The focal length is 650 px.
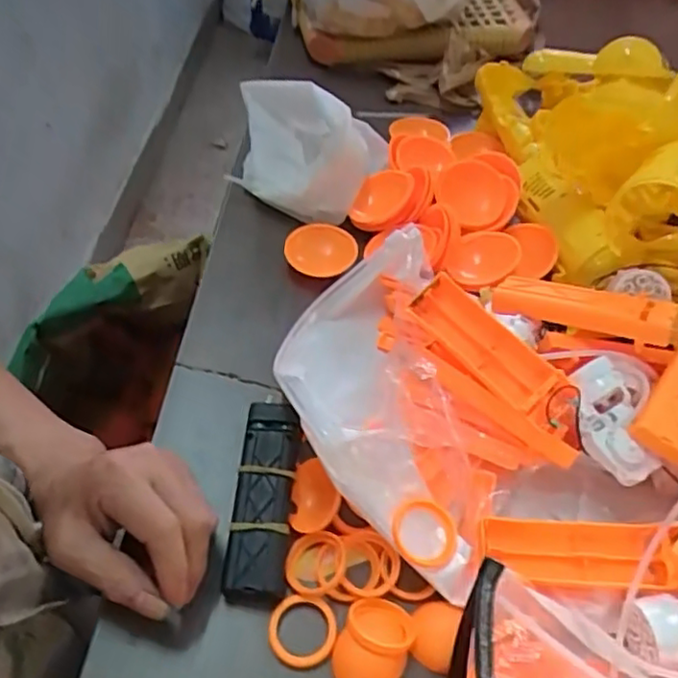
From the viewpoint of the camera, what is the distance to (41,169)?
1189mm

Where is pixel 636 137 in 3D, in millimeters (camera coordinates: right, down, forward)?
(217, -147, 474)

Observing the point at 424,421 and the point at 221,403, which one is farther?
the point at 221,403

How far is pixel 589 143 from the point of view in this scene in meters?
0.522

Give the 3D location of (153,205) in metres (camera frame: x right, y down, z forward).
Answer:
(-0.459, -0.328, 1.603)

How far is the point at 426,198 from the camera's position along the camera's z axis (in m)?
0.512

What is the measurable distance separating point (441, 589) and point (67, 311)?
1.619 ft

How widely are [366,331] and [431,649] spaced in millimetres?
212

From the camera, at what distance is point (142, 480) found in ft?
1.045

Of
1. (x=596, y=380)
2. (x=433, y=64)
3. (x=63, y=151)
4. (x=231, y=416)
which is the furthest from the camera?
(x=63, y=151)

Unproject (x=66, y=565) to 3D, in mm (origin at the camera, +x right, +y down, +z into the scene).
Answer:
(-131, 109, 312)

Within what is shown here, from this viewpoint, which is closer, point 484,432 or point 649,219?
point 484,432

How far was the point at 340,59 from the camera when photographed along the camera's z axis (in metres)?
0.679

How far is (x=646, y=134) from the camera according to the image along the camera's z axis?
0.470m

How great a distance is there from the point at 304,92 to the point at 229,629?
1.306 ft

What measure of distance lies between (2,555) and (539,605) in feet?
0.821

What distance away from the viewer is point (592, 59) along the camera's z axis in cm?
59.2

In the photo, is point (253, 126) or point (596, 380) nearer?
point (596, 380)

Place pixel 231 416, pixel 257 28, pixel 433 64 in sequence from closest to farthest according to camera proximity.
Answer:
pixel 231 416
pixel 433 64
pixel 257 28

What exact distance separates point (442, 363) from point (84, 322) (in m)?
0.427

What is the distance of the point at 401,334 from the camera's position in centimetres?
44.9

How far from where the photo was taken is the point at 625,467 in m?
0.358

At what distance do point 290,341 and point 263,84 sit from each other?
0.263 metres
